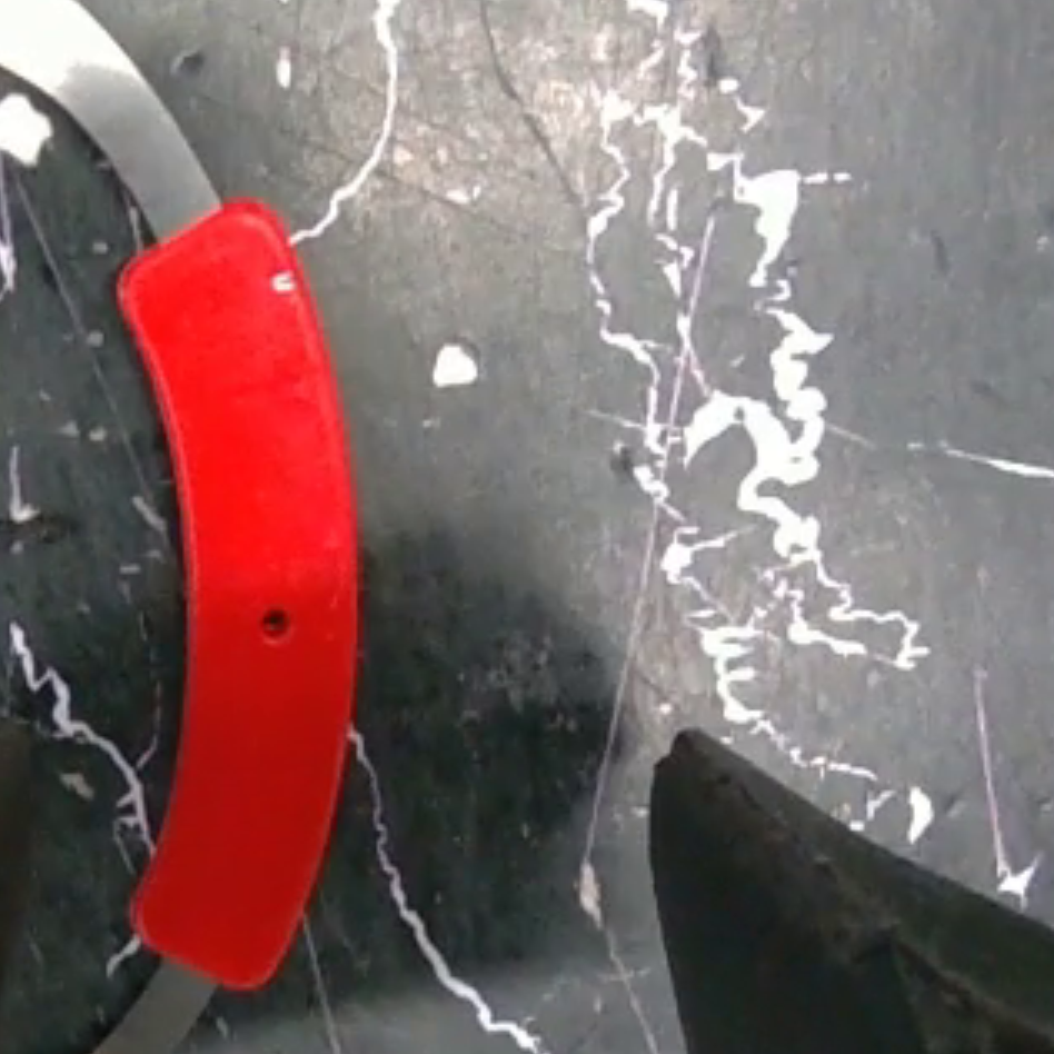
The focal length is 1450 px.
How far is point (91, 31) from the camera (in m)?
0.133
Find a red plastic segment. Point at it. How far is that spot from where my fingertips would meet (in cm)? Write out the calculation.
Where the fingertips would meet: pixel (334, 749), depth: about 14.9 cm
Red plastic segment: pixel (211, 288), depth: about 13.7 cm
Ahead = object depth - fingertip depth = 13.7 - 14.9 = -1.2 cm
Right of the fingertips: about -1.1 cm
Down from the fingertips: about -4.5 cm
Distance = sqrt(ahead^2 + right^2 + down^2) = sqrt((-1.2)^2 + (-1.1)^2 + (-4.5)^2) = 4.8 cm
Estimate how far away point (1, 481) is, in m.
0.145
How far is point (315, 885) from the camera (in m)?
0.159
